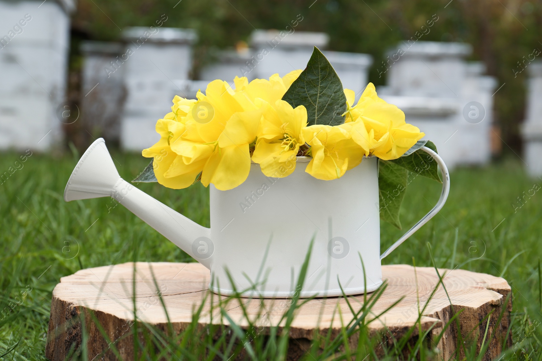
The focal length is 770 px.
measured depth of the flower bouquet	58cm
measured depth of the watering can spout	63cm
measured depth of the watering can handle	64cm
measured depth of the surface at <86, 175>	61cm
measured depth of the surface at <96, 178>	62cm
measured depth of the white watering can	59cm
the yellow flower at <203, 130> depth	58cm
